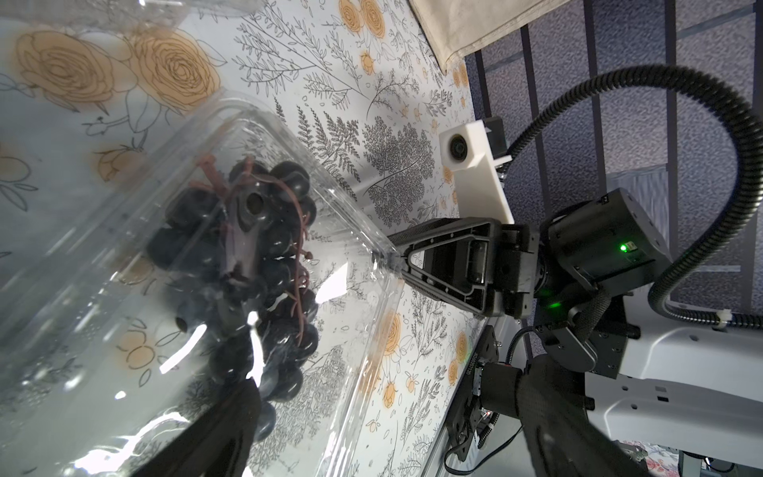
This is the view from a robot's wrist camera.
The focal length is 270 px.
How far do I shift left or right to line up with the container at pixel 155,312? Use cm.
For the fingers to line up with the container at pixel 155,312, the hand should shift 11.0 cm to the left.
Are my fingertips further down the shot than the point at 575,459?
No.
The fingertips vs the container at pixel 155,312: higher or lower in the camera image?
The fingertips are lower in the camera image.
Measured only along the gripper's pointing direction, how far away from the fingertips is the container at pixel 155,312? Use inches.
Projected onto the approach axis, the distance from the fingertips to the container at pixel 155,312 comes to 1.4 in.
